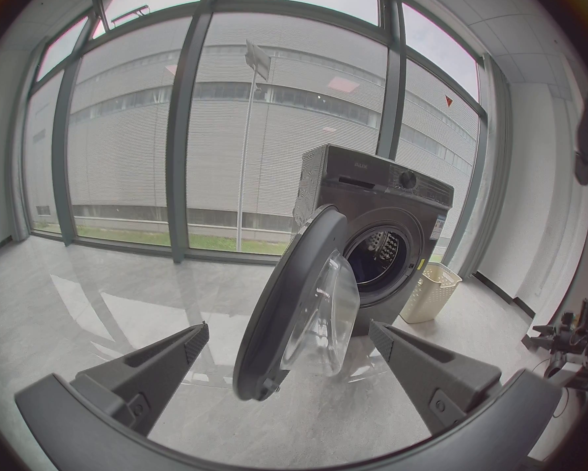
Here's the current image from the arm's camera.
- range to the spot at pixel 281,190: 1.224 m
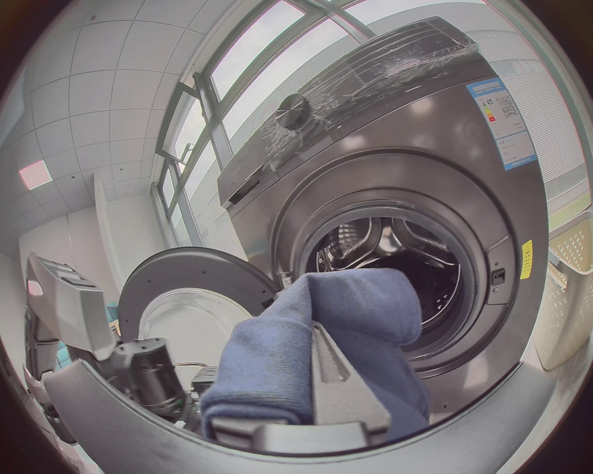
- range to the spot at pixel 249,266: 0.326 m
